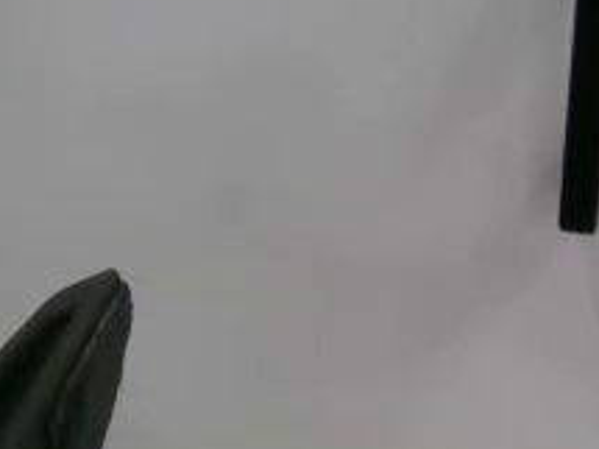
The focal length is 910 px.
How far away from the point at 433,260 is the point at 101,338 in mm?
184

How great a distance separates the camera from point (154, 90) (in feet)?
0.94

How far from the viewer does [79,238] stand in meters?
0.34

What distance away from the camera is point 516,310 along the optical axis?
0.933 feet

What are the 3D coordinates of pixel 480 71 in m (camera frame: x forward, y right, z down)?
(0.244, 0.049, -0.041)

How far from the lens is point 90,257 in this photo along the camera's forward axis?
0.34 m

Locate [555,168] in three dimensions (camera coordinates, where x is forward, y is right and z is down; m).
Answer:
(0.252, 0.072, -0.016)

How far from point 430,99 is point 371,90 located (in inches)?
0.66

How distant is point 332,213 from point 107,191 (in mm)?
80

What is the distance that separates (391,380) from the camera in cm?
32.2

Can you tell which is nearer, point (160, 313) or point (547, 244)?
point (547, 244)

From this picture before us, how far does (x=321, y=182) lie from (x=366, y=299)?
0.05 metres

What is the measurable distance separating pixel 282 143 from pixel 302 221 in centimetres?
2.8

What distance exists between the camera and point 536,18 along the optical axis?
9.06 inches

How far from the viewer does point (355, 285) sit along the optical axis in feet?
0.99

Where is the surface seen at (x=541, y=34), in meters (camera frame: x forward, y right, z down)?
(0.232, 0.062, -0.048)

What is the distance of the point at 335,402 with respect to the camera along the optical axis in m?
0.34

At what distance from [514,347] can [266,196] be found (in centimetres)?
9.5

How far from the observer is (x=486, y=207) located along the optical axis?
26.7 centimetres

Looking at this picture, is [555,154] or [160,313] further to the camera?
[160,313]
